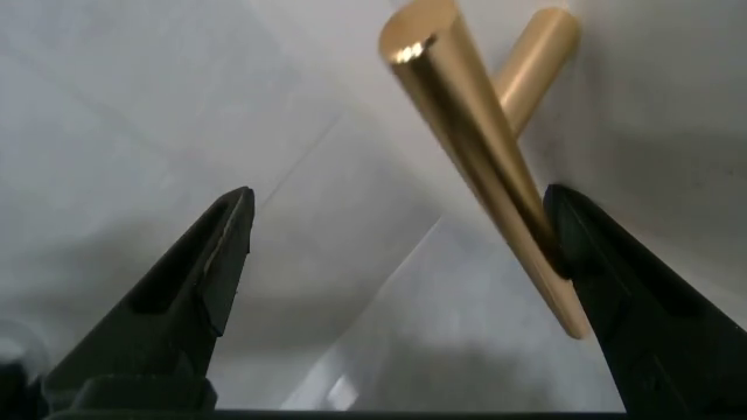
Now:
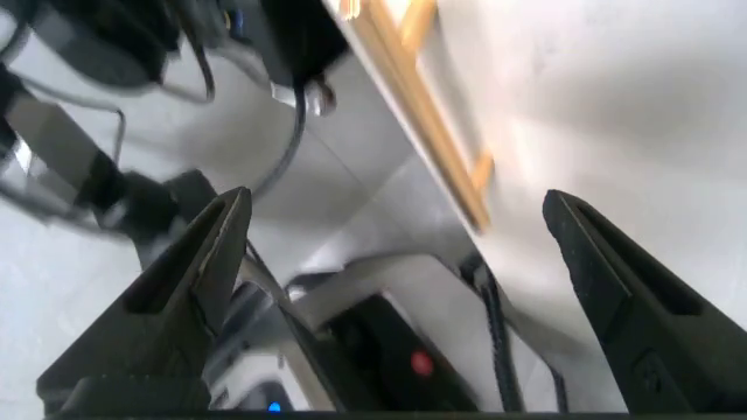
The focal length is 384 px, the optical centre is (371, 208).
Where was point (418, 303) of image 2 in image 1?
out of view
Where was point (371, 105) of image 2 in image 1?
[361, 215]
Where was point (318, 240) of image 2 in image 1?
[315, 357]
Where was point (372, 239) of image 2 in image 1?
[375, 357]
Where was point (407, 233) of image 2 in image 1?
[414, 351]
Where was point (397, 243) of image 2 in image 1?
[402, 363]
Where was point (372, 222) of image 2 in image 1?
[375, 334]
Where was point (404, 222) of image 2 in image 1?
[409, 337]
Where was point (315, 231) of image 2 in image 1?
[311, 348]
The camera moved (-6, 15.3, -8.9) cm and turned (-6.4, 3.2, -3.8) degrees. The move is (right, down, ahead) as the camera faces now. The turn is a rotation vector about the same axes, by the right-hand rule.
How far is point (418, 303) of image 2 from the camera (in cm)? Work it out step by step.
In image 1: out of view, so can't triangulate
Depth ≈ 55.6 cm
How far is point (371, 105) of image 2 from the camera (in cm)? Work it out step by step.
In image 1: (361, 215)
Lens distortion: small
Without the rotation = (361, 215) rotated by (6.4, -3.2, 3.8) degrees = (340, 171)
Parallax in y = 171 − 105 = 66 px
Pixels from centre = 171 − 208 = -37 px
Depth = (focal length × move down − pixels from centre × move ahead) ÷ parallax = (384 × 15.3 − (-37) × (-8.9)) ÷ 66 = (5875.2 − 329.3) ÷ 66 = 5545.9 ÷ 66 = 84.0 cm
